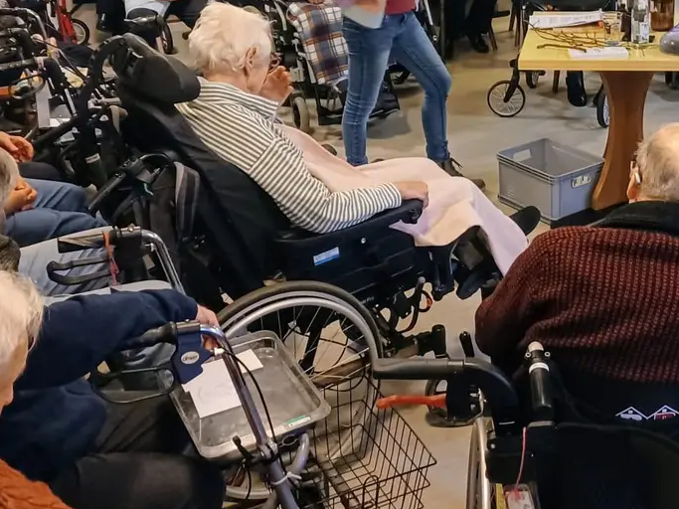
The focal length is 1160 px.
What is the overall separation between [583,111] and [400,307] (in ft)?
8.79

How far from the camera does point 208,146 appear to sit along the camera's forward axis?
2662 millimetres

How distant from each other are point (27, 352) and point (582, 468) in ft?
2.62

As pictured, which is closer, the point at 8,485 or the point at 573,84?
the point at 8,485

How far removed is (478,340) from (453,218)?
0.87 metres

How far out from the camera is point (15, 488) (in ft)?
5.11

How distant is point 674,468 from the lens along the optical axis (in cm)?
157

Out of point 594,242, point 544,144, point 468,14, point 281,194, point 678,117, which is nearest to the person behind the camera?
point 594,242

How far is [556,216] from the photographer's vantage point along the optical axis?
13.1 ft

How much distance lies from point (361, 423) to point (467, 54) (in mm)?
4202

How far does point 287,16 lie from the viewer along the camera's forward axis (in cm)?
524

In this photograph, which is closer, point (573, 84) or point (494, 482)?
point (494, 482)

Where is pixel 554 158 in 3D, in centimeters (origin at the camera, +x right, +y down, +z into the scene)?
(78, -35, 414)

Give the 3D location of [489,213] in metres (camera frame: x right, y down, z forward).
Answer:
(0.38, -0.11, 2.95)

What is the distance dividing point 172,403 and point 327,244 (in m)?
0.65

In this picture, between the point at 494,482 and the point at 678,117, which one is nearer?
the point at 494,482

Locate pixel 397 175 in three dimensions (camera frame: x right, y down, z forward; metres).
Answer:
(0.15, -0.21, 3.09)

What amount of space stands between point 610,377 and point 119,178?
1.36 meters

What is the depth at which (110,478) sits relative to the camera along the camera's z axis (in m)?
2.00

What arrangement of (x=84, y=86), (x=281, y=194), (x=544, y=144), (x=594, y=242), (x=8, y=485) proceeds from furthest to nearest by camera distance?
1. (x=544, y=144)
2. (x=84, y=86)
3. (x=281, y=194)
4. (x=594, y=242)
5. (x=8, y=485)

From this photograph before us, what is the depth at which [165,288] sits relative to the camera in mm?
2143

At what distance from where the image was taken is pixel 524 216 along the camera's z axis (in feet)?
10.3

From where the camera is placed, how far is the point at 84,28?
6420 mm
